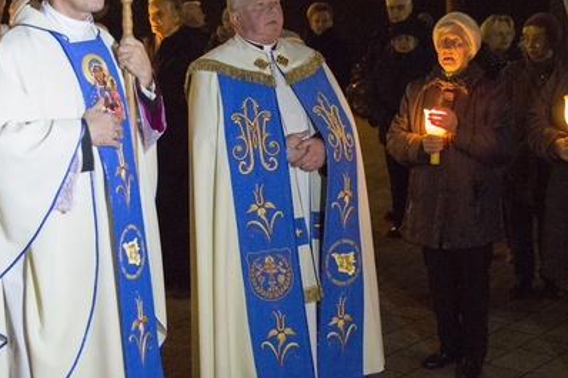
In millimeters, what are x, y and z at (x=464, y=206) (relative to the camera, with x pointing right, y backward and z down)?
(980, -5678, 93)

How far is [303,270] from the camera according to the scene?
515cm

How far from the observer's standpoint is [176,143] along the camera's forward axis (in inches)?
316

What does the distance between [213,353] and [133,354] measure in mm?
712

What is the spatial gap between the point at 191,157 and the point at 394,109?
4.36 metres

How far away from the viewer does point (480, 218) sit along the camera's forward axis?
5.68 metres

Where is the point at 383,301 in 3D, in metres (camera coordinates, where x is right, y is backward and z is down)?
(0.71, -7.49, 0.80)

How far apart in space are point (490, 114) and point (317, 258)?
1.27 m

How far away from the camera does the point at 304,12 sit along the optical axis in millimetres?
25576

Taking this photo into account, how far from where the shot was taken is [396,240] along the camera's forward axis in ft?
31.0

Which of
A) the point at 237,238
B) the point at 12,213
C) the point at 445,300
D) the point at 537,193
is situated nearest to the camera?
the point at 12,213

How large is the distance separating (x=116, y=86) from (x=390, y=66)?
5.03 meters

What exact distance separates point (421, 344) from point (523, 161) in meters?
1.64

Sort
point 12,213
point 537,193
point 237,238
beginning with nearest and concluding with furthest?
point 12,213
point 237,238
point 537,193

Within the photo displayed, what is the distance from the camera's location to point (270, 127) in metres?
5.04

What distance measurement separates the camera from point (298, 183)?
5188 mm

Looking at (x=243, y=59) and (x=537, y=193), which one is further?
(x=537, y=193)

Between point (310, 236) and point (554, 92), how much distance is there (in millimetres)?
1420

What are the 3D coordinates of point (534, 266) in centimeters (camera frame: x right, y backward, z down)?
(182, -761, 56)

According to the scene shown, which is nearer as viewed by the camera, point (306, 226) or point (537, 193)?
point (306, 226)

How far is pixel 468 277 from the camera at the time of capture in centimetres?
573

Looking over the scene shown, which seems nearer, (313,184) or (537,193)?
(313,184)

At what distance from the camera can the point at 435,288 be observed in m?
5.89
